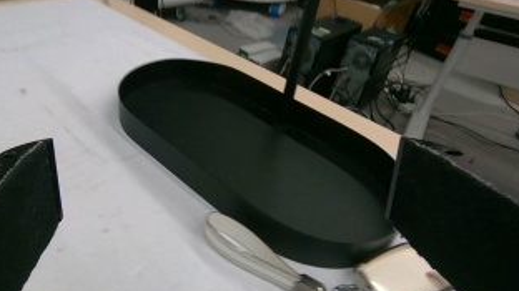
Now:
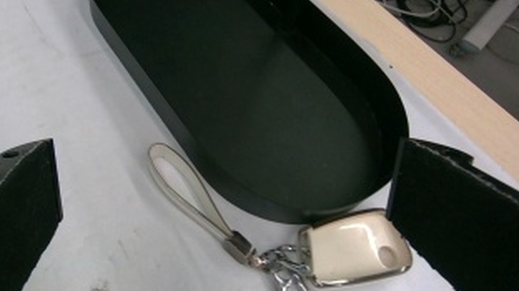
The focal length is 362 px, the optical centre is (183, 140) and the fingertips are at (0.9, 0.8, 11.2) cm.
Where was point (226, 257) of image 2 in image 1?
out of view
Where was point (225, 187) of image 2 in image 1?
[277, 239]
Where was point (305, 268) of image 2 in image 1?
out of view
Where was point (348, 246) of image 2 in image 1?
[400, 275]
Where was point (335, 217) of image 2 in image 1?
[378, 252]
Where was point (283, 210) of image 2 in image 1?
[333, 252]
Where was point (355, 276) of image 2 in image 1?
out of view
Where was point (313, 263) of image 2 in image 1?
out of view
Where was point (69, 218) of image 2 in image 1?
[144, 290]
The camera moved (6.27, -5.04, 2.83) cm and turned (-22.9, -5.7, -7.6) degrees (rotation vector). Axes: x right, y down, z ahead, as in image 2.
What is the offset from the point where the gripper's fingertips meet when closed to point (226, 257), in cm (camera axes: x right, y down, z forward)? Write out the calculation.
Match in image 1: out of view, so can't triangulate
Depth ≈ 21.5 cm
Right of the camera = (x - centre x) * depth / focal length = (226 - 183) * 21.5 / 362 = 2.6 cm
Down from the camera = (y - centre y) * depth / focal length = (257 - 140) * 21.5 / 362 = 6.9 cm
From the fingertips = (right, down, depth) - fingertips = (2.6, 6.9, 21.5) - (0.9, 0.8, 11.2) = (1.7, 6.1, 10.3) cm
Is that point where the fingertips would close? no
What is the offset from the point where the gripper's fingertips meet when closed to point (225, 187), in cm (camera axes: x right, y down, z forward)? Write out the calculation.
Match in image 1: (277, 239)
Lens distortion: small
Without the rotation = (277, 239) rotated by (22.9, 5.7, 7.6) degrees = (309, 107)
Parallax in x = 309 - 225 = 84 px
Pixels from centre = 309 - 183 = 126 px
Depth = (focal length * move right - pixels from centre * move ahead) / parallax = (362 * 6.27 - 126 * 2.83) / 84 = (2269.74 - 356.58) / 84 = 1913.16 / 84 = 22.8 cm
Right of the camera = (x - centre x) * depth / focal length = (225 - 183) * 22.8 / 362 = 2.6 cm
Down from the camera = (y - centre y) * depth / focal length = (187 - 140) * 22.8 / 362 = 3.0 cm
From the fingertips = (right, down, depth) - fingertips = (2.6, 3.0, 22.8) - (0.9, 0.8, 11.2) = (1.7, 2.2, 11.6) cm
Is that point where the fingertips would close? no
